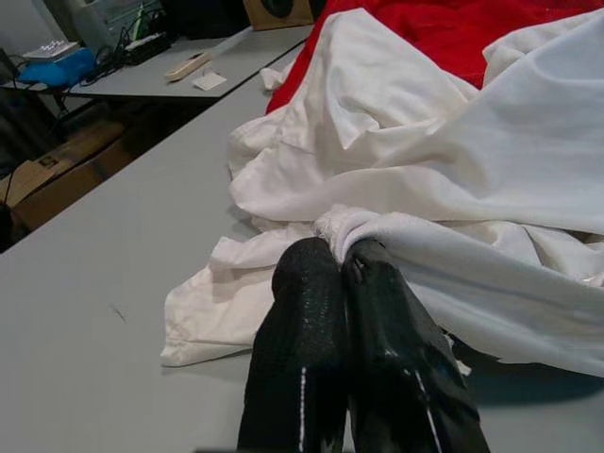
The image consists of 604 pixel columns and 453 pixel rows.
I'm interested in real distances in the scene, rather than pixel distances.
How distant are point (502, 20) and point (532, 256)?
0.713 ft

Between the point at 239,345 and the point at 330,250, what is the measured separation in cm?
21.9

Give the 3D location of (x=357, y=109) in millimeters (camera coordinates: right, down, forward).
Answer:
(38, -97, 299)

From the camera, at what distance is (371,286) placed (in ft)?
0.23

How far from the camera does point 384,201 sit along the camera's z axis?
0.834 ft

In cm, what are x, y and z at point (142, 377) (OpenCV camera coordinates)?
(-12.6, 10.9, 29.1)

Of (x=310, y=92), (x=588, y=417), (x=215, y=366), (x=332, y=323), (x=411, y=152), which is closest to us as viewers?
(x=332, y=323)

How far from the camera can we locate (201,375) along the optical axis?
0.28m

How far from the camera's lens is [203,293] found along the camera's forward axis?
1.114 ft

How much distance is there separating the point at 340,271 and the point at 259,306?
0.23 m

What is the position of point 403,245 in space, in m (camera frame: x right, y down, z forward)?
(0.024, 0.003, 0.096)

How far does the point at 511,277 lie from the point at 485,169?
0.12 meters

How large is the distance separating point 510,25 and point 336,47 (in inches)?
5.47

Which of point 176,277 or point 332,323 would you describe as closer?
point 332,323

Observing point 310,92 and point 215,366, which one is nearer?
point 215,366

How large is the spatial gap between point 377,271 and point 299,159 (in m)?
0.28

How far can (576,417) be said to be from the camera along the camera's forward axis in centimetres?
18.2

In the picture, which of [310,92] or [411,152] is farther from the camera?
[310,92]

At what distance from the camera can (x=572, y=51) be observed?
0.20 meters

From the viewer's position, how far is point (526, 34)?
0.777 ft

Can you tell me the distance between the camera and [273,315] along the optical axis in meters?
0.07

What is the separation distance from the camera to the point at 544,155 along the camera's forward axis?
198 mm

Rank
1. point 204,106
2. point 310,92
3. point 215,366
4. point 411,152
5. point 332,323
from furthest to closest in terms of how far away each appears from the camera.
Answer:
point 204,106
point 310,92
point 215,366
point 411,152
point 332,323
